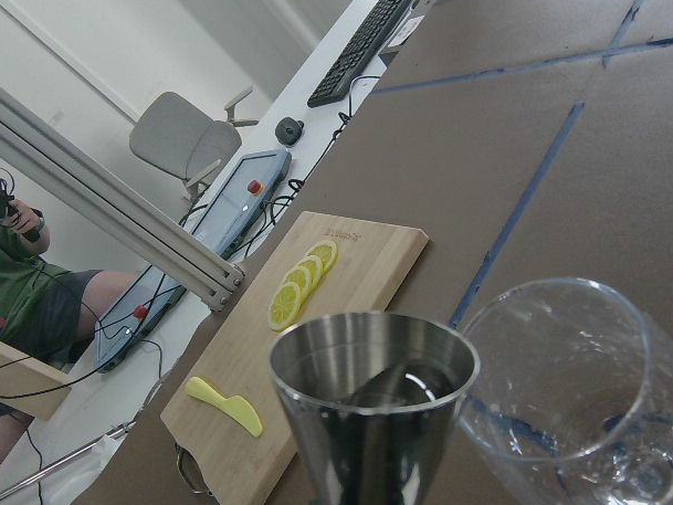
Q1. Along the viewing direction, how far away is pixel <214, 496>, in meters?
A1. 0.491

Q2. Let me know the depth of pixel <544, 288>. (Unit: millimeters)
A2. 174

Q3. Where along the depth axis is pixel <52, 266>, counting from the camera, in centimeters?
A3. 158.8

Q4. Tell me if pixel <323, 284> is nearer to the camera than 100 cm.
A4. yes

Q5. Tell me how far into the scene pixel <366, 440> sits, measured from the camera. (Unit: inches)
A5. 5.8

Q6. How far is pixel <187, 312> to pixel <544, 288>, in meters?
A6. 0.958

